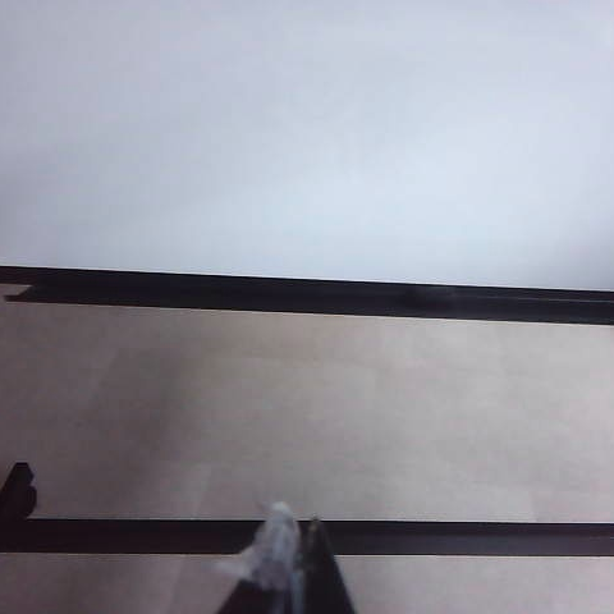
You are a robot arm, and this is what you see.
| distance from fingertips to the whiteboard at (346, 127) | 33 centimeters. |
